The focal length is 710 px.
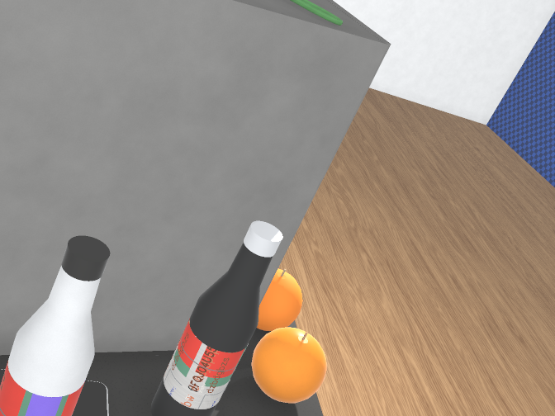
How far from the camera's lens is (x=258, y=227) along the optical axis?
0.616 m

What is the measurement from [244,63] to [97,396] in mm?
345

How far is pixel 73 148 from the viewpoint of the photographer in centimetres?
58.4

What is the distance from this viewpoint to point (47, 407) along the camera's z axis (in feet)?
1.712

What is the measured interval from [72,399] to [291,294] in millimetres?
371

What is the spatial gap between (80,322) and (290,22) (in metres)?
0.302

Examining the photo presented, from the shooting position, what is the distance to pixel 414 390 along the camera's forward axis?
6.851 feet

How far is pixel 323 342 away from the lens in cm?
210.1

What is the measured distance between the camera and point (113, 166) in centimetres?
61.2

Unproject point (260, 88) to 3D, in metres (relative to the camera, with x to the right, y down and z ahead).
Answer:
(-0.015, -0.106, 0.633)

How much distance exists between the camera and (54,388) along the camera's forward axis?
1.684 ft

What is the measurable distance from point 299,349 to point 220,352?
5.60 inches

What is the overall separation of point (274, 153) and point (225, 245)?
0.113 m

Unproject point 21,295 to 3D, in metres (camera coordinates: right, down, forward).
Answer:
(-0.237, 0.081, 0.649)

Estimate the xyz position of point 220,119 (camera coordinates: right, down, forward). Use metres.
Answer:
(-0.051, -0.079, 0.633)

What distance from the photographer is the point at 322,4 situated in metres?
0.710

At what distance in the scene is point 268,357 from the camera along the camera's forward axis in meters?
0.760
